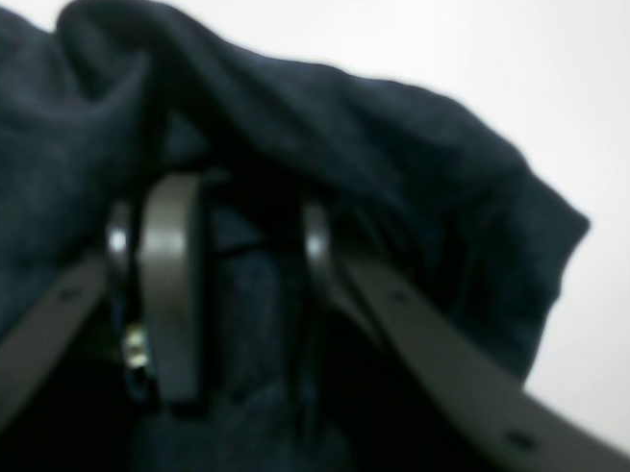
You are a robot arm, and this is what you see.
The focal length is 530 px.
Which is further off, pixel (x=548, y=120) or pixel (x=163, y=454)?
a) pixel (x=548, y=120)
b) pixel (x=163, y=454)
a
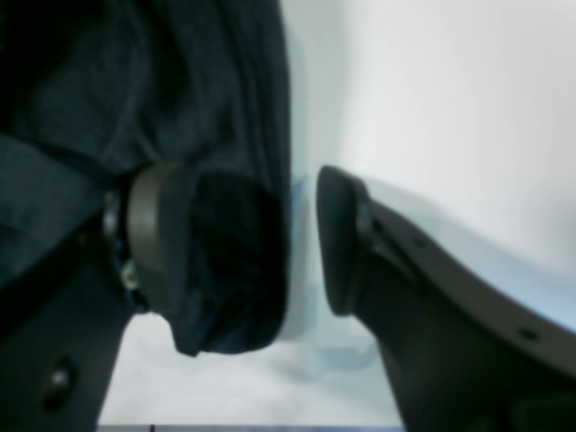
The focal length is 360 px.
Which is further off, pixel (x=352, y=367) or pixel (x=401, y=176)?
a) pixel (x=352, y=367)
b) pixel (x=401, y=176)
a
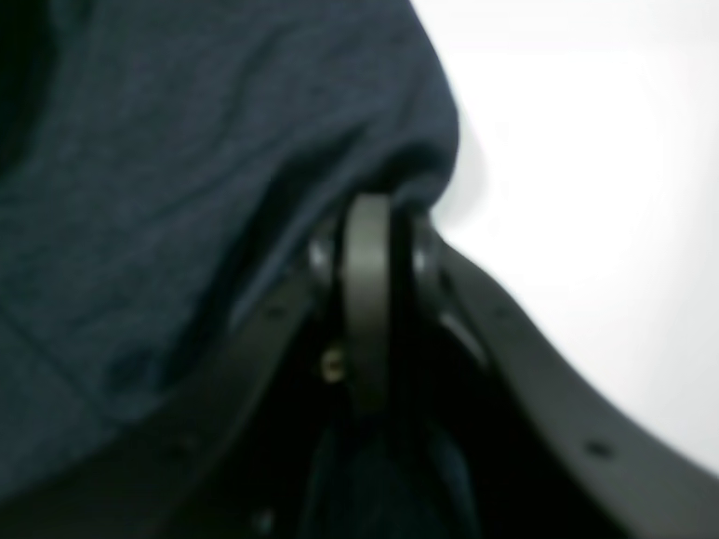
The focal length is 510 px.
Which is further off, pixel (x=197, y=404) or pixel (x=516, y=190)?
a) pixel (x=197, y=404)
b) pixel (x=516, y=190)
b
